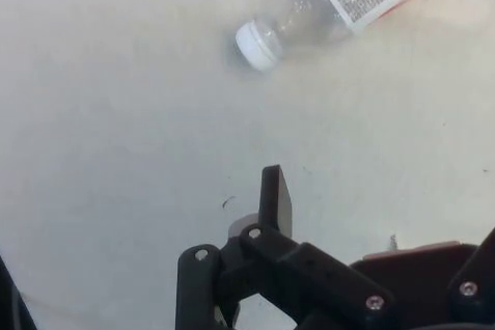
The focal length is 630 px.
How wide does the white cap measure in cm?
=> around 1.7cm
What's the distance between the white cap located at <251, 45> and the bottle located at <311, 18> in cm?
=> around 5.9cm
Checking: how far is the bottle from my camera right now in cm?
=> around 46.0cm
